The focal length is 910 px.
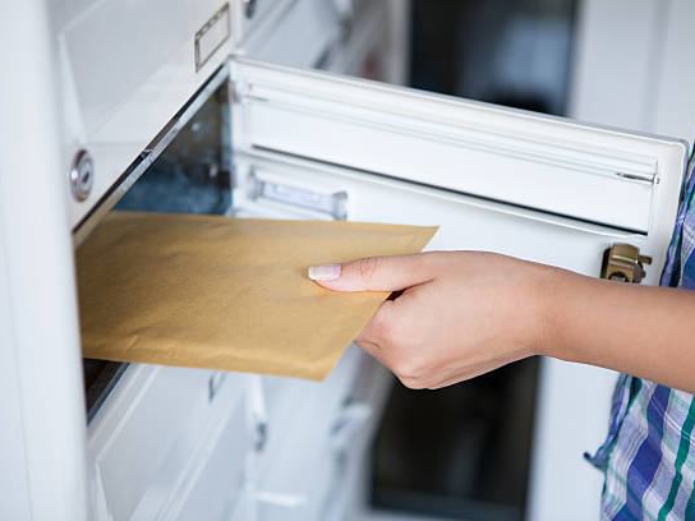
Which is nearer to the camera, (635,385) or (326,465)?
(635,385)

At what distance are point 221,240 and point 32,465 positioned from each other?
0.28 metres

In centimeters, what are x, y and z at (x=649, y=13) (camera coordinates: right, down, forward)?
(53, -44, 161)

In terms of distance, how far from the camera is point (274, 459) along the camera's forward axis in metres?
1.23

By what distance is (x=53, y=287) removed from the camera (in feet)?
1.76

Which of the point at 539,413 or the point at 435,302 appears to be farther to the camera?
the point at 539,413

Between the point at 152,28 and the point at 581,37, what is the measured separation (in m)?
1.17

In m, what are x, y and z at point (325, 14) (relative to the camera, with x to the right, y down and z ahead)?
(-0.03, -0.33, 1.22)

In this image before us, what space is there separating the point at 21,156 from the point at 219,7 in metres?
0.39

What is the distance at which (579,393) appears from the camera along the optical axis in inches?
71.6

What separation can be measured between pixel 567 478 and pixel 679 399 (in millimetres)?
1200

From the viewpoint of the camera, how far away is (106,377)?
2.32ft

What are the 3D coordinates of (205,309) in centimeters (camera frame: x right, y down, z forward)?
(-11, 4, 69)

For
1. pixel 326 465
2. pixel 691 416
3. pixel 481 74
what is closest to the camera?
pixel 691 416

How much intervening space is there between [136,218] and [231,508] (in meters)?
0.40

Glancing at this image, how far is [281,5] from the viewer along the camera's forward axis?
1050 mm

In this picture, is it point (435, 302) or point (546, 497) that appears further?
point (546, 497)

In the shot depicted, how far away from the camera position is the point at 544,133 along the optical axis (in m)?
0.80

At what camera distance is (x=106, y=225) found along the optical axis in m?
0.84

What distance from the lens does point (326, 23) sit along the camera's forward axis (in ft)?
4.04

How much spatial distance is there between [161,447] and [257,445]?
0.34 m

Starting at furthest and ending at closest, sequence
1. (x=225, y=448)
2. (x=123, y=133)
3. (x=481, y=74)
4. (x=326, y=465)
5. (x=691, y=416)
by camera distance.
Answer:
(x=481, y=74) > (x=326, y=465) > (x=225, y=448) > (x=691, y=416) > (x=123, y=133)

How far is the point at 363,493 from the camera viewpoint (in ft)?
7.26
